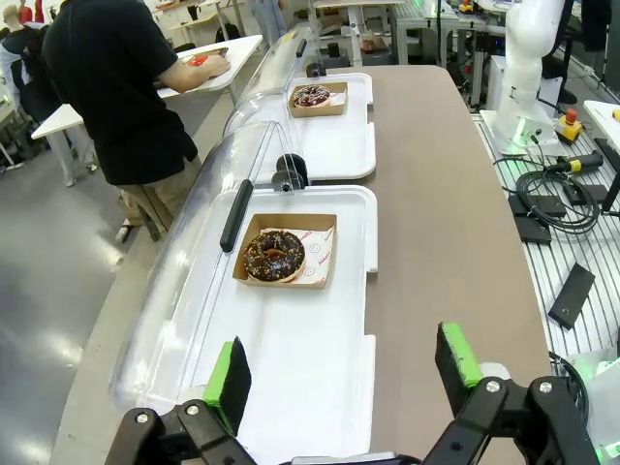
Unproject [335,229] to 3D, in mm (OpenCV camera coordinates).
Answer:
(42, -12, 551)

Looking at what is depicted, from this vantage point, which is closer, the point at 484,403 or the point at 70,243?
the point at 484,403

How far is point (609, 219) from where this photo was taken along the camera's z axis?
65.1 cm

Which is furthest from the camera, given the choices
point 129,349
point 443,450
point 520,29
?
point 520,29

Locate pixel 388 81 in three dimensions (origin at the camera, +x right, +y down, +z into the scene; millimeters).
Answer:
(225, -435, 906)

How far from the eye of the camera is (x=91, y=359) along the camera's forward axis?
1.46 m

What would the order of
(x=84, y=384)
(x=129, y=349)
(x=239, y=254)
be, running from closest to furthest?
(x=129, y=349), (x=239, y=254), (x=84, y=384)

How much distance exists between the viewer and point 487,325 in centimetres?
43.0

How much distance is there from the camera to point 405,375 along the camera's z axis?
0.41 m

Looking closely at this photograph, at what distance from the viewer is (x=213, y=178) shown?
433 mm

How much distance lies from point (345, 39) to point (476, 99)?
1.80 metres

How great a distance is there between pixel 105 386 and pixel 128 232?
991 millimetres

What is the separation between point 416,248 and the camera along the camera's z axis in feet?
1.75

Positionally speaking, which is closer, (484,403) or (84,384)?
(484,403)

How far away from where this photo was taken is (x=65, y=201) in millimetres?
2403

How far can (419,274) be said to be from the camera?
502mm

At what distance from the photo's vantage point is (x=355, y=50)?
6.792ft

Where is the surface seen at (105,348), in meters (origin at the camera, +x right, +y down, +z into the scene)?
(-1.021, 0.559, 1.498)

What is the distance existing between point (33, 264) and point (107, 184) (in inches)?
34.10

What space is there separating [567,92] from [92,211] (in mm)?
3772

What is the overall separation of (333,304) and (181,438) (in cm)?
40.3

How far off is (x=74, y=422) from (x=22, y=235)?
1.85 metres

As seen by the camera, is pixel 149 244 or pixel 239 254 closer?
pixel 239 254
